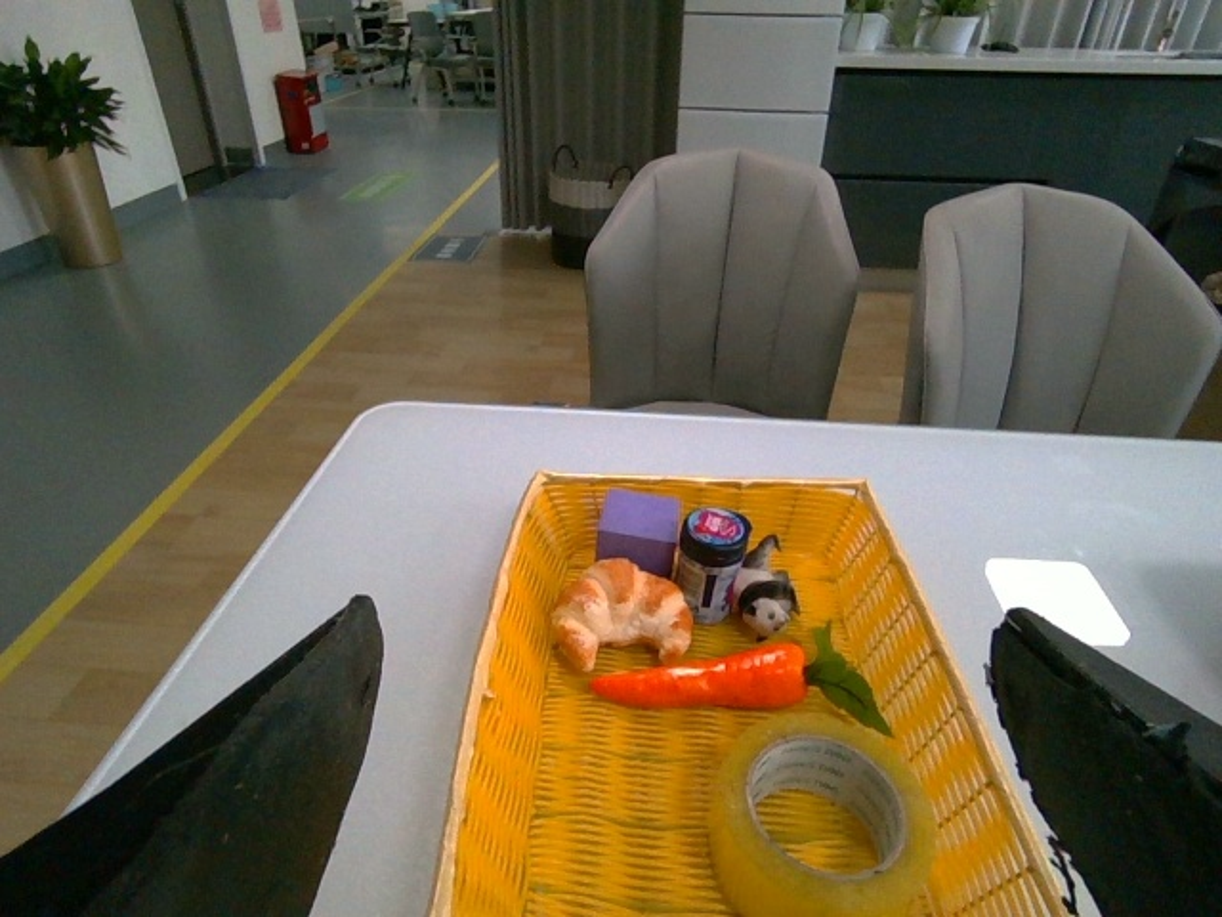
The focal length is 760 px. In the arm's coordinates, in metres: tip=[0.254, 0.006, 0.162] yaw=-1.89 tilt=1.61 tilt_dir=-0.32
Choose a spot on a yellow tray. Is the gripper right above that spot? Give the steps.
Yellow tray: pixel (499, 765)
Spot straight below the gripper: below the picture
Error right in the picture ≈ -0.059 m
Error up in the picture ≈ 0.207 m
Picture right, in the arm's axes = (cos(yaw), sin(yaw)) = (cos(-1.89), sin(-1.89)) = (-0.314, -0.949)
Picture up, in the arm's axes = (-sin(yaw), cos(yaw)) = (0.949, -0.314)
Move = error right · picture right + error up · picture up = -0.059 · (-0.314, -0.949) + 0.207 · (0.949, -0.314) = (0.215, -0.009) m
Target = tip + move = (0.254, 0.006) + (0.215, -0.009) = (0.469, -0.003) m
Length of the move = √(0.215² + (-0.009)²) = 0.215 m
Lined up (within 0.02 m)? 0.215 ≥ 0.02, so no
